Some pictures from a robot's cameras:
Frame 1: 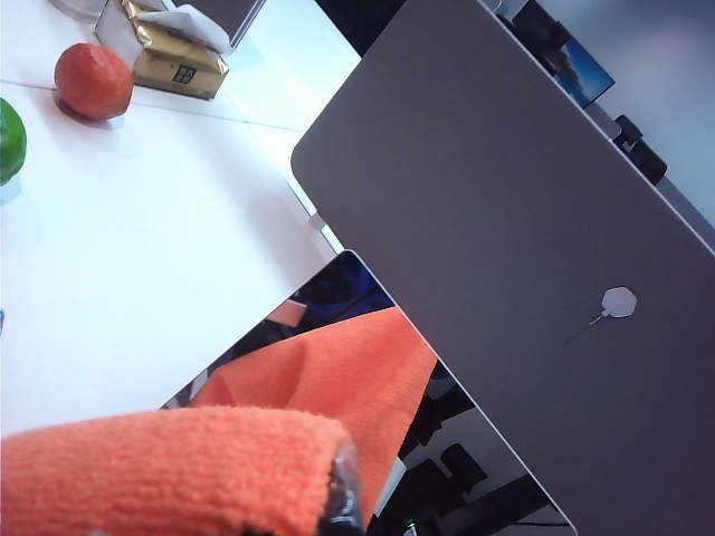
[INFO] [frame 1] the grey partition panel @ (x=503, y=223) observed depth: 57.0 cm
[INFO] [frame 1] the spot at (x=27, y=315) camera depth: 37.7 cm
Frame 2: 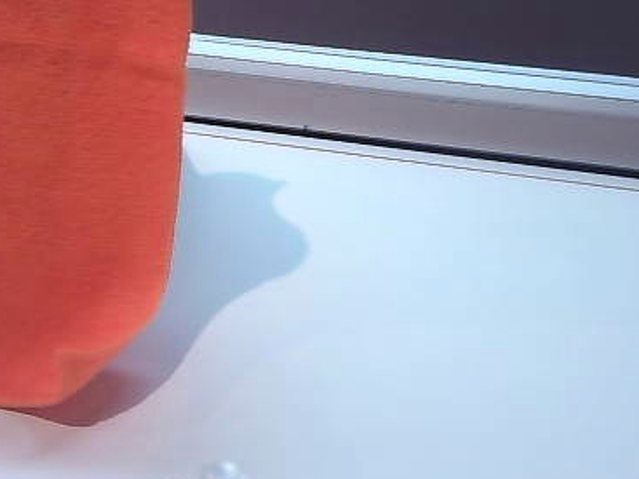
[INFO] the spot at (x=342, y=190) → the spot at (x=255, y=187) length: 5.2 cm
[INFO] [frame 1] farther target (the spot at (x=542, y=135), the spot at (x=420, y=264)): the spot at (x=420, y=264)
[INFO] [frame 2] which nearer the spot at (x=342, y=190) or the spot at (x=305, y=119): the spot at (x=342, y=190)
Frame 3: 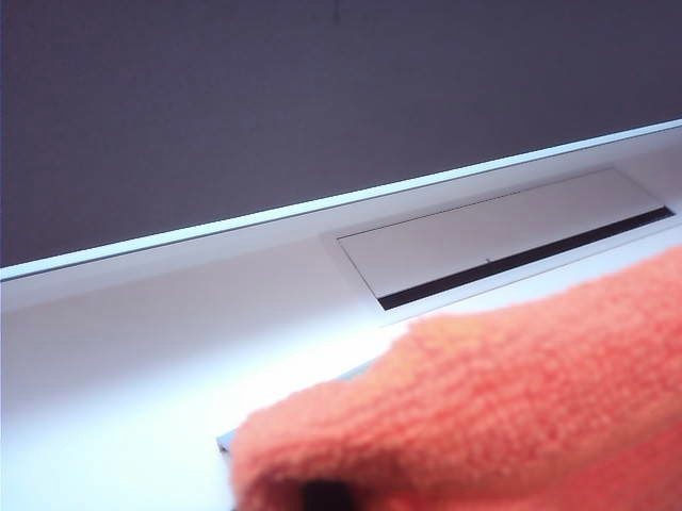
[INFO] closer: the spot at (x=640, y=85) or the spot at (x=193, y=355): the spot at (x=193, y=355)
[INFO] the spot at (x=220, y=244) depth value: 43.5 cm
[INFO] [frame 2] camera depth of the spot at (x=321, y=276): 39.9 cm
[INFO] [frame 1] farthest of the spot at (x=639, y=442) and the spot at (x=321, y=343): the spot at (x=639, y=442)
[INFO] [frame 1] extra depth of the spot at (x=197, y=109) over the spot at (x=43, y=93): 18.1 cm
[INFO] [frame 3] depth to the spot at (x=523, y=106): 50.7 cm
